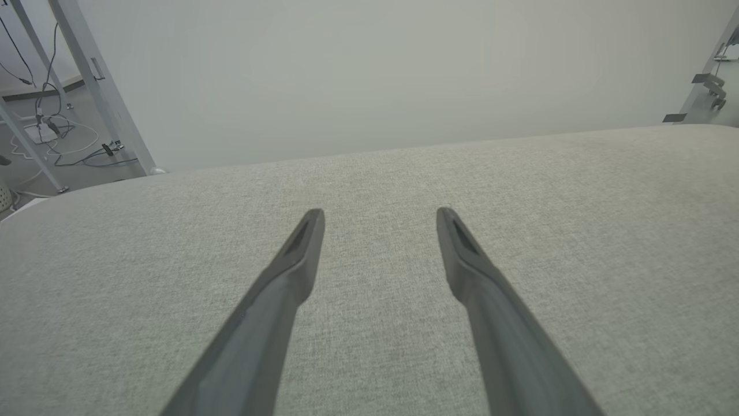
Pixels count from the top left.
[request] depth from camera for the surface at column 595, row 66
[reply] 0.536 m
[request] Is it the case that the surface at column 329, row 343 lies farther from the camera than the surface at column 554, row 54?
[reply] no
[request] Find the distance between the surface at column 654, row 375 and the camera.
[reply] 0.128 m
[request] How far off is the surface at column 460, row 239 from whoever took this picture?
[reply] 0.086 m
[request] Identify whichever of the surface at column 282, row 182 and the surface at column 79, row 148 lies farther from the camera.
[reply] the surface at column 79, row 148
[request] What is the direct line distance between the surface at column 595, row 66 and the surface at column 329, row 343?
[reply] 0.691 m
